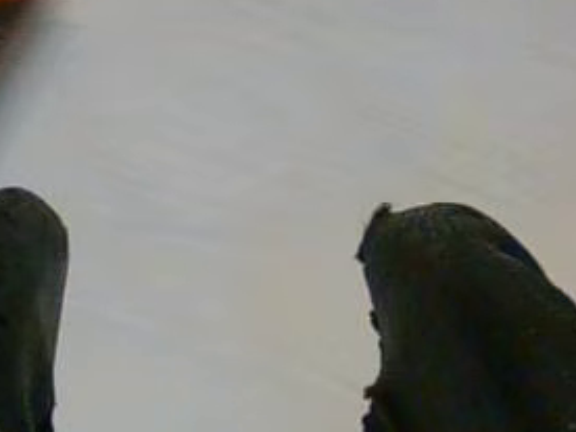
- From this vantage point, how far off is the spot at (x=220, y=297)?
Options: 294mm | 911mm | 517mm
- 294mm
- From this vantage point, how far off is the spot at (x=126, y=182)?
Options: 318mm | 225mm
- 318mm
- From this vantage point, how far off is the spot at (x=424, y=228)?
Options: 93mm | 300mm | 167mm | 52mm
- 93mm
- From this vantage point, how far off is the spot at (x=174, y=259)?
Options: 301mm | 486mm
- 301mm
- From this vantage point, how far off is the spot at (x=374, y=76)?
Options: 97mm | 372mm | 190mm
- 372mm
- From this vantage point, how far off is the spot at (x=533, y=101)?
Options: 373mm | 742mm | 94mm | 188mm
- 373mm
